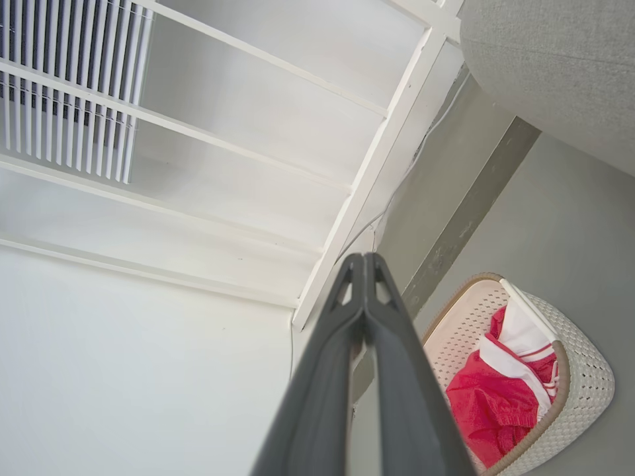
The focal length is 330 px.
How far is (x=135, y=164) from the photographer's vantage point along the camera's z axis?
950mm

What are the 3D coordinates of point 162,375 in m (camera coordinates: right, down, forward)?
(-0.384, 0.345, 0.847)

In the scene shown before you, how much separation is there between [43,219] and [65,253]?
4.20 inches

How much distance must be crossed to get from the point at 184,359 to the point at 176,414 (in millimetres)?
131

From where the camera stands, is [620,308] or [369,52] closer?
[620,308]

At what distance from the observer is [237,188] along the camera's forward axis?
1006 mm

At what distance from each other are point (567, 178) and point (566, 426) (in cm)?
38.7

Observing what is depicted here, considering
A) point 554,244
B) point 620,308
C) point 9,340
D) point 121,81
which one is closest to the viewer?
point 620,308

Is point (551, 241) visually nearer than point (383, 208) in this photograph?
Yes

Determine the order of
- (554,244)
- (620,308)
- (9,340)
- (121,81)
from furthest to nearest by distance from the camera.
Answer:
(9,340), (121,81), (554,244), (620,308)

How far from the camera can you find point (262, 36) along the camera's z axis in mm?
811

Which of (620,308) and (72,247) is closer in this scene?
(620,308)

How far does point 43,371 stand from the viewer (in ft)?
2.55

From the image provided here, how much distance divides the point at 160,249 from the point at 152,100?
15.19 inches

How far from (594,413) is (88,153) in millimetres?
961

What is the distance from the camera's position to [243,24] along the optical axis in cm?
79.6

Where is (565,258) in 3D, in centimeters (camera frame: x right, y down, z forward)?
(38.9, 3.2, 46.4)

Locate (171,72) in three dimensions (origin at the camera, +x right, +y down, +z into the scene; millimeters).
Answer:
(-363, -416, 841)

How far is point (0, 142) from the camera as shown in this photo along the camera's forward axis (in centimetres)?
72.0

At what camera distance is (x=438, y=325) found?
0.52 m

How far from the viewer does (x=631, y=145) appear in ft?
0.63

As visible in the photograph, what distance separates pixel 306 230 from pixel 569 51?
0.93m

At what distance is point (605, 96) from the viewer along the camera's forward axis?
18.6 cm
